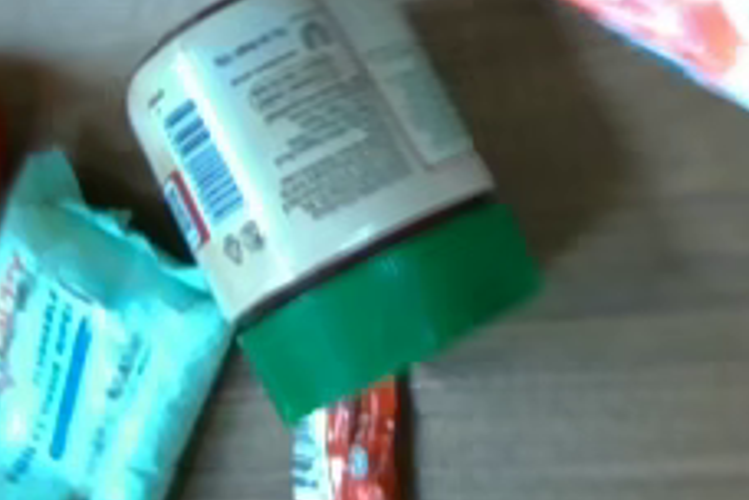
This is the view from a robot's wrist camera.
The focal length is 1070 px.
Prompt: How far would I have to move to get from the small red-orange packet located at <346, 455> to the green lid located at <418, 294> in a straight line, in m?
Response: 0.085 metres

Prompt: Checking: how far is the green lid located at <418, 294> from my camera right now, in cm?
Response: 21.0 centimetres

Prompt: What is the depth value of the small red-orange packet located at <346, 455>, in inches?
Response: 10.8 inches

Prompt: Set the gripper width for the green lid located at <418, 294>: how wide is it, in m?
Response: 0.023 metres

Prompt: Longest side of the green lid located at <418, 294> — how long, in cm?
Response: 6.1 centimetres

